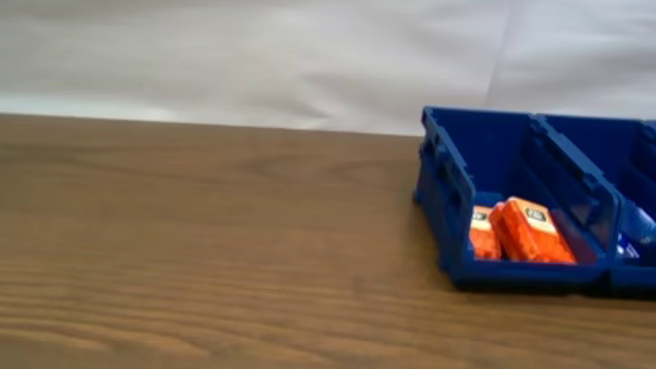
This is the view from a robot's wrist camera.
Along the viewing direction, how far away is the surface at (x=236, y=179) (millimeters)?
498 mm
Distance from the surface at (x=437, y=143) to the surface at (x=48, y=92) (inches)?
17.1 in
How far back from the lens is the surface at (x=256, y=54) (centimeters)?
56.7 cm
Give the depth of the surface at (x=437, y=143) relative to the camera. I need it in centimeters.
43.0 cm
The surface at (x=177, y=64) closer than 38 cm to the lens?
no
